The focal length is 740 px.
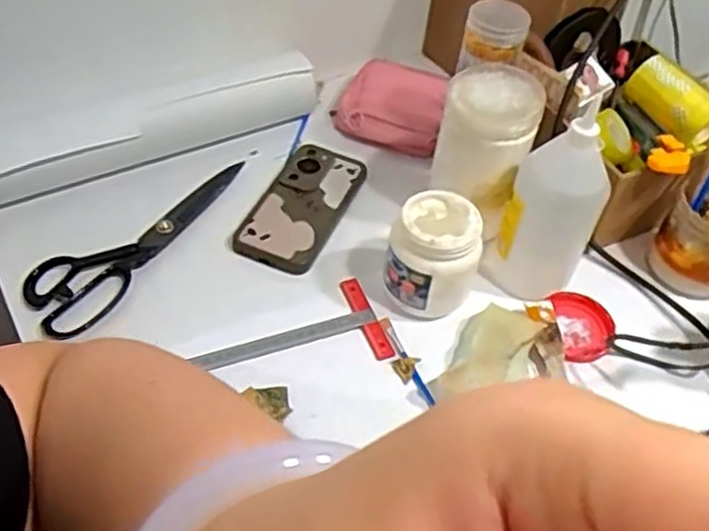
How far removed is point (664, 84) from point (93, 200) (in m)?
0.58

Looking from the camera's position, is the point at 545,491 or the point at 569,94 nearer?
the point at 545,491

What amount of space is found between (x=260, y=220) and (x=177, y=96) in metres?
0.16

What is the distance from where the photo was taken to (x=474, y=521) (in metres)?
0.11

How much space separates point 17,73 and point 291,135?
0.964ft

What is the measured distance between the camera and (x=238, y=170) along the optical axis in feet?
2.49

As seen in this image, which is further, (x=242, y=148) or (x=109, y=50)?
(x=242, y=148)

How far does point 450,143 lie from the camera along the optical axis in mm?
667

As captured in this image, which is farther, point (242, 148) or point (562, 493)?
point (242, 148)

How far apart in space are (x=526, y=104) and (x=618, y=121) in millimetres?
124

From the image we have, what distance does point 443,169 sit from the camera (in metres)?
0.68

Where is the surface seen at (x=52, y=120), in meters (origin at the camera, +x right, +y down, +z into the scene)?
(-0.293, -0.141, 0.718)

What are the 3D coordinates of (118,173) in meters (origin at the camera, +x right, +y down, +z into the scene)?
(-0.239, -0.093, 0.749)

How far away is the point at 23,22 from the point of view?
1.924 ft

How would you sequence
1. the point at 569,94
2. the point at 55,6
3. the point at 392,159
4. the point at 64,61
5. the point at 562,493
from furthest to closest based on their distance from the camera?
1. the point at 392,159
2. the point at 569,94
3. the point at 64,61
4. the point at 55,6
5. the point at 562,493

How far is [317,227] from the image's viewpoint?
2.318ft

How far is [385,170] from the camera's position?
779 millimetres

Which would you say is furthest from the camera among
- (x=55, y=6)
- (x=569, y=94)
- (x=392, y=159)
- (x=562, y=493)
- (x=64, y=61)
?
(x=392, y=159)

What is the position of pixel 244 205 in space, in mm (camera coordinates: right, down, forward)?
(-108, -59, 726)

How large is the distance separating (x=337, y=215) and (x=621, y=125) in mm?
284

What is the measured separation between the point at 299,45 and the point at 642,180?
0.38 meters

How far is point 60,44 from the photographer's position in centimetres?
62.4

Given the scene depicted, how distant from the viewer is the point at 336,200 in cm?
73.3
